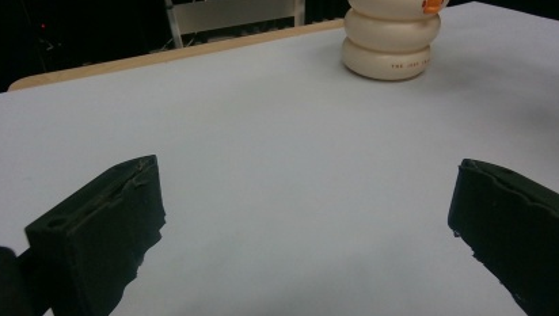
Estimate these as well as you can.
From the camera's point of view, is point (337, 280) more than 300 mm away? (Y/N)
N
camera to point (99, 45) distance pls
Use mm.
It's 1623 mm away.
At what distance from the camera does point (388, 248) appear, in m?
Around 0.175 m.
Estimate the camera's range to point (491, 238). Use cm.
The depth is 7.4 cm.
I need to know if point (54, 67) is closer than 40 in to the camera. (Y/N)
N
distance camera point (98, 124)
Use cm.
Close to 28.1 cm.
